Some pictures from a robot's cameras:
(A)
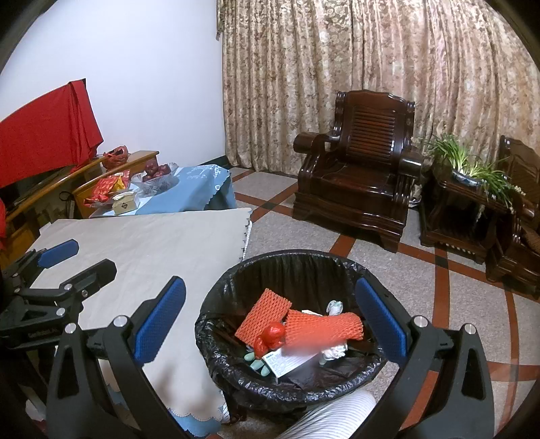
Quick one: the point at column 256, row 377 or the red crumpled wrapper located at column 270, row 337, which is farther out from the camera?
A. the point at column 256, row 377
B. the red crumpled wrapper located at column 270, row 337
B. the red crumpled wrapper located at column 270, row 337
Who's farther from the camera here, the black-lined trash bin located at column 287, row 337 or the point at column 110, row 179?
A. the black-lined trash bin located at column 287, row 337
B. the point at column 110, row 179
B. the point at column 110, row 179
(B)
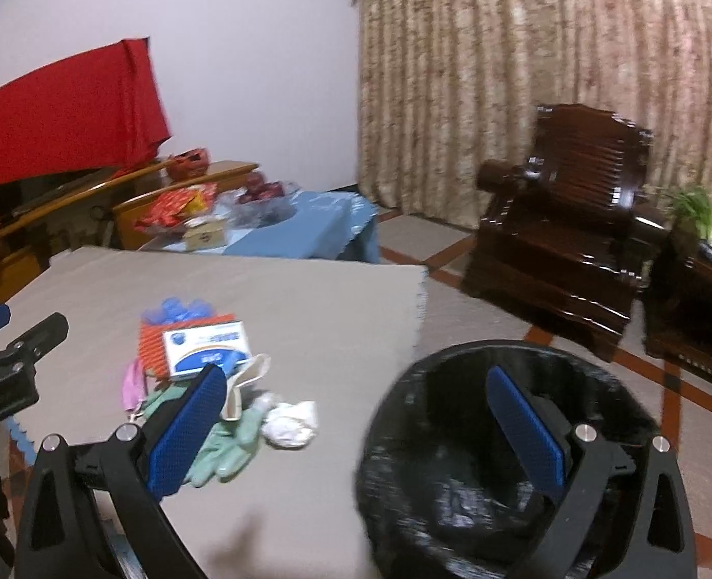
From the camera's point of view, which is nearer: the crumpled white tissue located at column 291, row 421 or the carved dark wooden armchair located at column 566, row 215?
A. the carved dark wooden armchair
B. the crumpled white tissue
B. the crumpled white tissue
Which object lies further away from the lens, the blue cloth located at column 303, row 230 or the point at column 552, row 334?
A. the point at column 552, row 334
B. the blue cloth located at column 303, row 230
A. the point at column 552, row 334
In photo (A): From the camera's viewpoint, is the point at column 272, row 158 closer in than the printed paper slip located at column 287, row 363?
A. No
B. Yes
A. No
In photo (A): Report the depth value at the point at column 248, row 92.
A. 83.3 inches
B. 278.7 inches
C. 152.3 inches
A. 83.3 inches
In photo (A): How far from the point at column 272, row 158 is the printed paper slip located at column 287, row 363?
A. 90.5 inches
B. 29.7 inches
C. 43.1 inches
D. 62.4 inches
A. 90.5 inches
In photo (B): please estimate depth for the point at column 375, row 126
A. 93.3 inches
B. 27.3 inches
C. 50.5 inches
A. 93.3 inches
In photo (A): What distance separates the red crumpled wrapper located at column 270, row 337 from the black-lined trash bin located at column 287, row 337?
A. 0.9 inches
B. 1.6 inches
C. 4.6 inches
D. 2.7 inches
B. 1.6 inches
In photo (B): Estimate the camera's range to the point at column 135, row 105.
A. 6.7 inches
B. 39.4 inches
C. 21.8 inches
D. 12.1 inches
B. 39.4 inches
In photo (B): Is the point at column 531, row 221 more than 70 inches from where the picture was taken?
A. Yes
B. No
B. No
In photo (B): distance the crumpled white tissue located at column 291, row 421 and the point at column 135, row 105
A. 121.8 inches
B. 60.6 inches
B. 60.6 inches
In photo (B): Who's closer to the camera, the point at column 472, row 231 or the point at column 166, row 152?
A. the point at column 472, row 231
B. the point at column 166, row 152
B. the point at column 166, row 152
